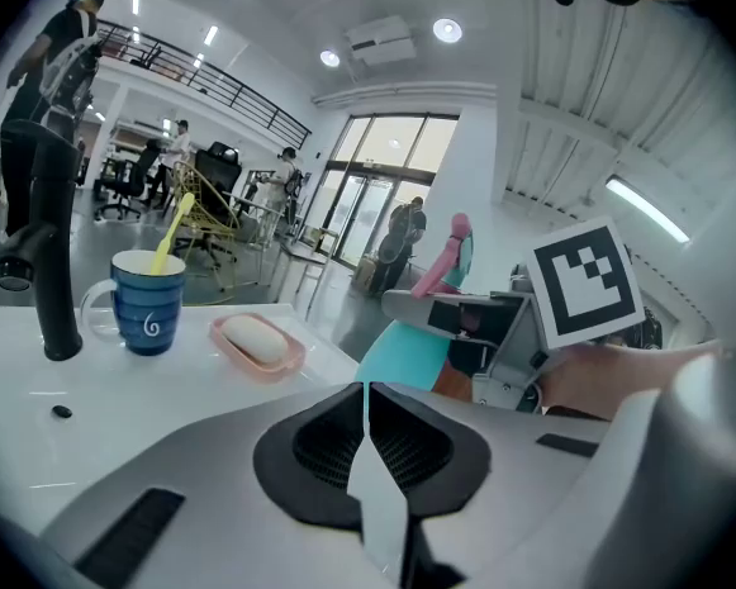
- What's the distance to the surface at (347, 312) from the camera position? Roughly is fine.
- 2.0 m.
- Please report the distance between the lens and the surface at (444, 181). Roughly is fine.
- 3.0 m.
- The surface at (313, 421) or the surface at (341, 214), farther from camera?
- The surface at (341, 214).
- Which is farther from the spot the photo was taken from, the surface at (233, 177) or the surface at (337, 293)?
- The surface at (337, 293).
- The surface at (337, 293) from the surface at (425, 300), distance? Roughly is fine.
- 2.3 m.
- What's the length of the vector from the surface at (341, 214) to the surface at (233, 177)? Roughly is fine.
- 3.1 m.
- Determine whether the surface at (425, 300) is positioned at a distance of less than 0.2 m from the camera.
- Yep.
